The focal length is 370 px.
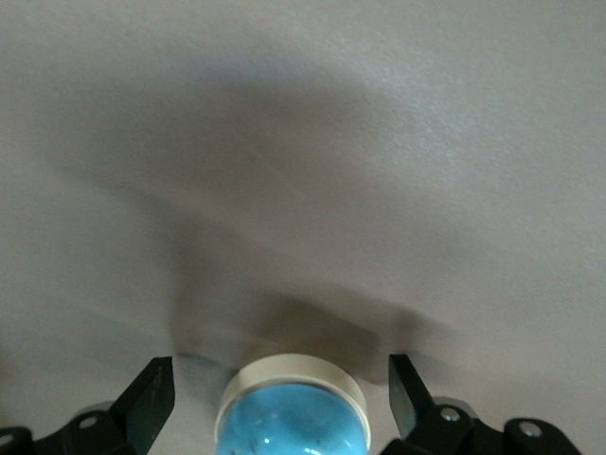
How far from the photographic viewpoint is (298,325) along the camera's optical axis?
144 millimetres

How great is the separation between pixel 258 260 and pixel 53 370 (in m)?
0.101

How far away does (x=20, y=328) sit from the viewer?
5.75 inches

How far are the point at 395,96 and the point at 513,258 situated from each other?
74 mm

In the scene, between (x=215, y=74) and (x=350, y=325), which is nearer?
(x=215, y=74)

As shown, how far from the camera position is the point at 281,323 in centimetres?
14.4

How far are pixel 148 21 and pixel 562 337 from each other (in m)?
0.190

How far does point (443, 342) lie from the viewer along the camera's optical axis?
14.6cm

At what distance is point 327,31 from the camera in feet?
0.375

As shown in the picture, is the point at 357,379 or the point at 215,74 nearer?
the point at 215,74

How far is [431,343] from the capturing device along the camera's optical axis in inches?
5.76

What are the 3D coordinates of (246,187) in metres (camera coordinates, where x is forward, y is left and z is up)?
(0.129, 0.020, 0.015)

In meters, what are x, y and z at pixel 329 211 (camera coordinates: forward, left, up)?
(0.131, -0.009, 0.006)

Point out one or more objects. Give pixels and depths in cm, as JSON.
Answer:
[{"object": "blue bell", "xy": [293, 418], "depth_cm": 12.8}]

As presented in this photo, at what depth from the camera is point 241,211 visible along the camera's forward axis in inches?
5.17

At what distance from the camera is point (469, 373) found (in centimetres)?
15.0

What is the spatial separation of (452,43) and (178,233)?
0.368 feet

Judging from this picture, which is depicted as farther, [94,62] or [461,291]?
[461,291]
